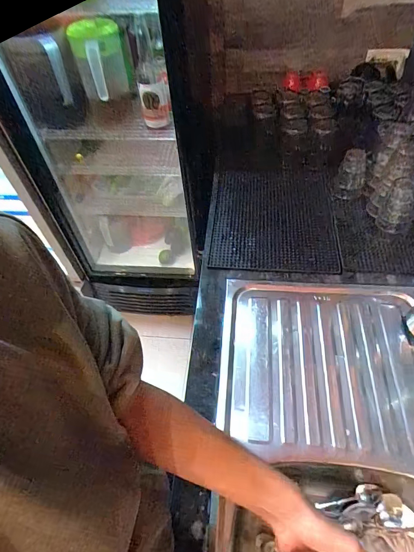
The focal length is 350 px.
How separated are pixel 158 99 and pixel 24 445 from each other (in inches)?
35.46

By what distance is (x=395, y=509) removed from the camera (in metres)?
0.57

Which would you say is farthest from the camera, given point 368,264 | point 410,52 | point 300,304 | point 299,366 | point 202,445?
point 410,52

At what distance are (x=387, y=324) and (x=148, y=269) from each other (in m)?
1.03

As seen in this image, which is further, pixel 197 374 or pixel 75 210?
pixel 75 210

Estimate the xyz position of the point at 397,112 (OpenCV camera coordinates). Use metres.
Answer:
(0.509, -0.438, 0.928)

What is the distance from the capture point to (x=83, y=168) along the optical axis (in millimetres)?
1138

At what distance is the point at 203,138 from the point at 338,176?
611 mm

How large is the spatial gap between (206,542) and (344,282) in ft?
1.75

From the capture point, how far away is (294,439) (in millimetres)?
575

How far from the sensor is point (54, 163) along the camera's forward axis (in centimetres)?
112.3

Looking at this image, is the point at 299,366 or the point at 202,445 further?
the point at 299,366

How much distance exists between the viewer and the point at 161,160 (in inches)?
42.76

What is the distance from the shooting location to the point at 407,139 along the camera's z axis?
0.80 m

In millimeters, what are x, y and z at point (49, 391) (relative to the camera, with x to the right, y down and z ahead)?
(-118, 86, 259)

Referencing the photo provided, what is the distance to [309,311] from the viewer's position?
2.314ft

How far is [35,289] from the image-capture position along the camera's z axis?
26.1 centimetres

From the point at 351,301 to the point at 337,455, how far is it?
0.990ft

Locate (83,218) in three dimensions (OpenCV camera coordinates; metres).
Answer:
(-0.488, -0.225, 1.367)

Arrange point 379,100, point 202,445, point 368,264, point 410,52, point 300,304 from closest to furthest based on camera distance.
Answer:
point 202,445 < point 300,304 < point 368,264 < point 379,100 < point 410,52

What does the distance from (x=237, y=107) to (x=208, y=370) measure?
798mm

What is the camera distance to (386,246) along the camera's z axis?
31.35 inches

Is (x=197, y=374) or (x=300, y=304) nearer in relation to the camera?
(x=197, y=374)
